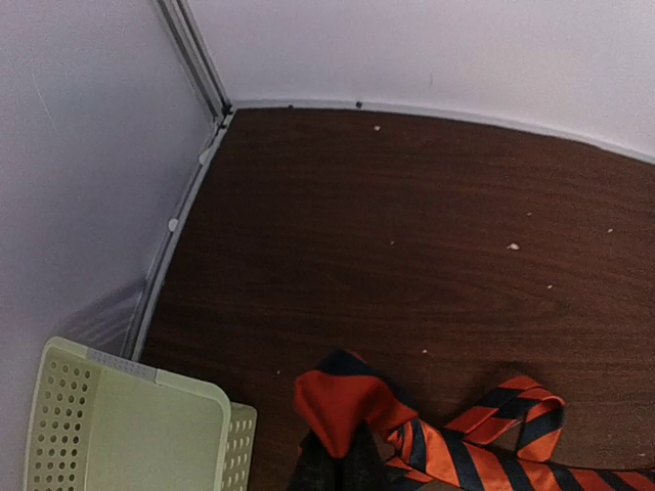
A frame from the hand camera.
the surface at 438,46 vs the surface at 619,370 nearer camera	surface at 619,370
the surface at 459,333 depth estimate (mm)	293
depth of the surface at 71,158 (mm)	252
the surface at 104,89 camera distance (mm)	273
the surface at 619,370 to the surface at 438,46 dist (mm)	404
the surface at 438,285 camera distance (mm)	315
